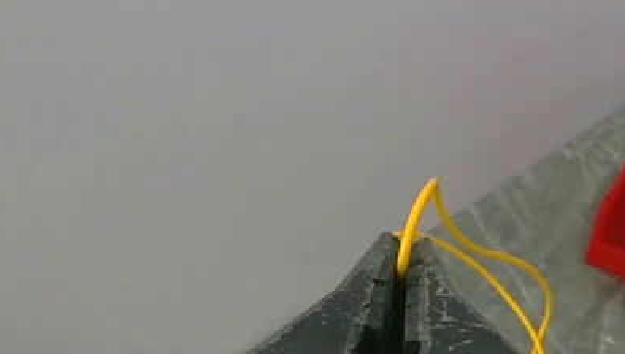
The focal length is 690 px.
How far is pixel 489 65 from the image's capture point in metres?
0.759

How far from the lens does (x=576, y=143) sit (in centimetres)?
89.7

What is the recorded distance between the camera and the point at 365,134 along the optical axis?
0.724 m

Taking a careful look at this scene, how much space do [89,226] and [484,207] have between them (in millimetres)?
467

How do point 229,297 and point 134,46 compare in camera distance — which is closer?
point 134,46

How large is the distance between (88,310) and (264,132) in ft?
0.751

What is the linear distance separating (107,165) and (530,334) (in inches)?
17.37

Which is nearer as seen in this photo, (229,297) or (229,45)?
(229,45)

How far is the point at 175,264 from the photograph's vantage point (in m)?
0.696

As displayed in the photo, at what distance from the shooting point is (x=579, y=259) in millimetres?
763

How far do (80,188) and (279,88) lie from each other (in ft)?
0.617

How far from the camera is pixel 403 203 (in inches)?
31.84

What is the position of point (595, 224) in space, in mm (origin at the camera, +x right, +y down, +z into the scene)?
(313, 53, 717)

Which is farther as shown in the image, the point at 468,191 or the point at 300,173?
the point at 468,191

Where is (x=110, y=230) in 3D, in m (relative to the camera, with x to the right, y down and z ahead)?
(-0.173, 0.047, 0.643)

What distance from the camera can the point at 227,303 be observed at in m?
0.754

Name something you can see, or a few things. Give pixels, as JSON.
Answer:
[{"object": "cable", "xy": [486, 259]}]

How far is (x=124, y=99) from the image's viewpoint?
58.2 centimetres
